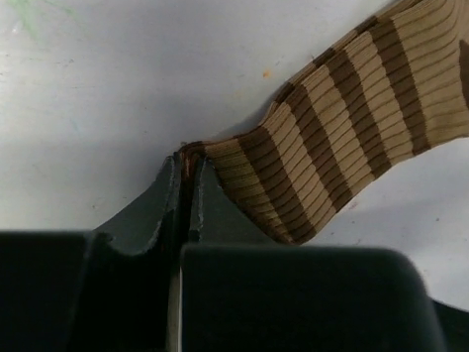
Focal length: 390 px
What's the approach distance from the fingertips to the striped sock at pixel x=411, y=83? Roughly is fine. About 2 in, forward only.
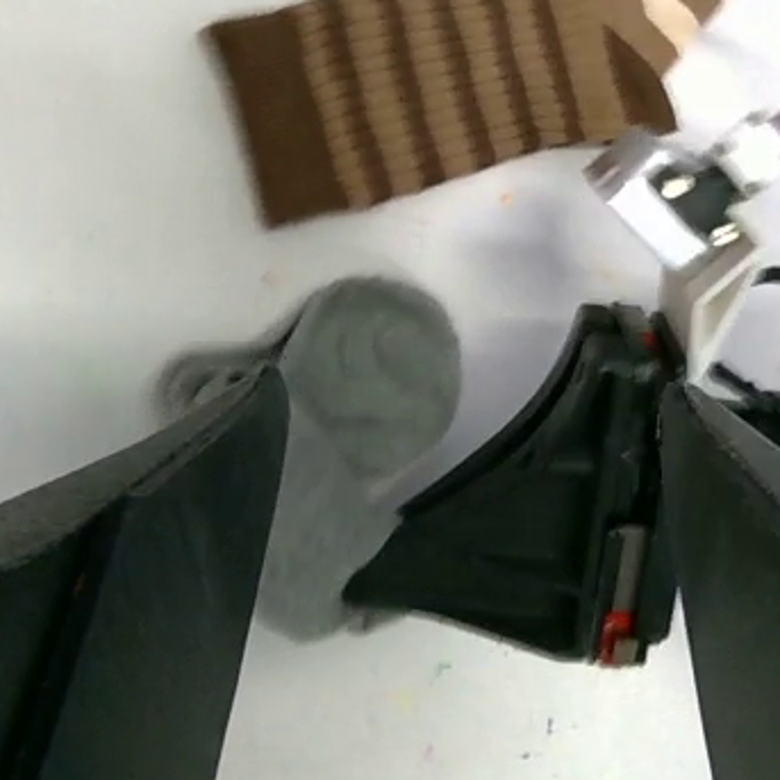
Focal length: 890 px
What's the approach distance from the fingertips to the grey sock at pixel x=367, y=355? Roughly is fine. About 4 in, forward only.
